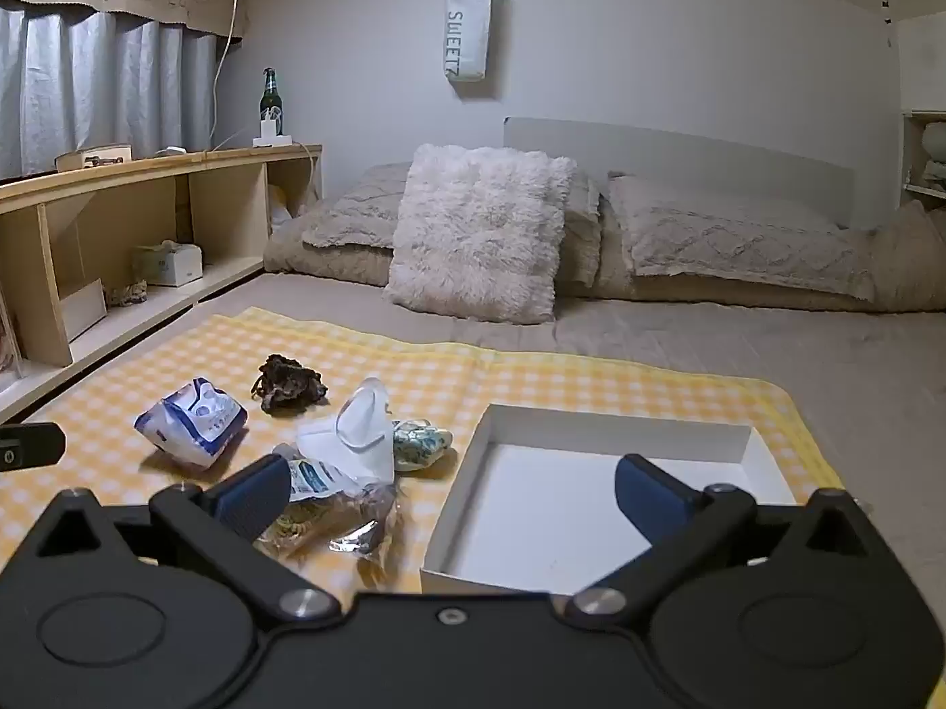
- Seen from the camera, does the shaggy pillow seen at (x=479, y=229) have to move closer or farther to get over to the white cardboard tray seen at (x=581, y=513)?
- Closer
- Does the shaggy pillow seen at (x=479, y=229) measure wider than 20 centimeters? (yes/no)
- Yes
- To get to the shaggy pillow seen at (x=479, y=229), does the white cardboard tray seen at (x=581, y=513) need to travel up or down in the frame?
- Up
